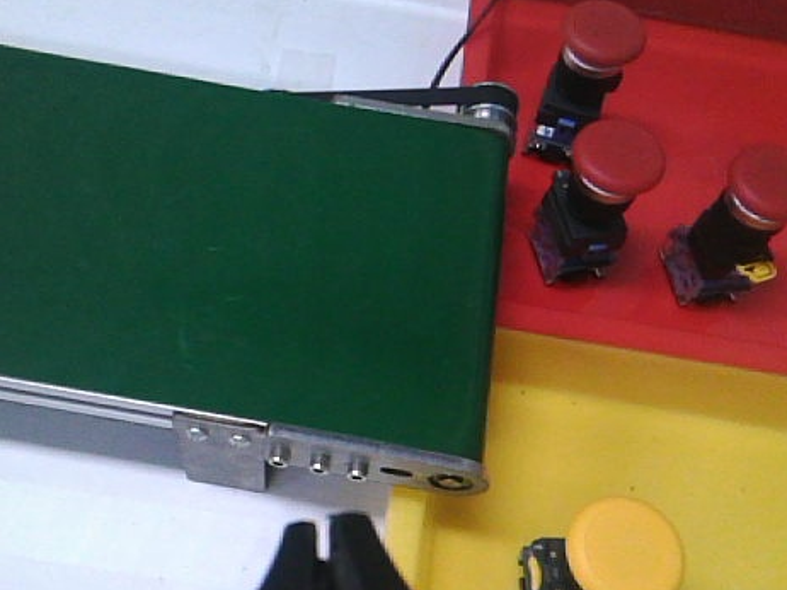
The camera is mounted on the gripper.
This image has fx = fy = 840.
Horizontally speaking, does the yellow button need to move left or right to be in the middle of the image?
left
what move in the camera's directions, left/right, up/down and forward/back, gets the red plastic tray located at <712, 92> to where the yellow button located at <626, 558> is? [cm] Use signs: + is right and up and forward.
[-11.8, -20.9, -19.4]
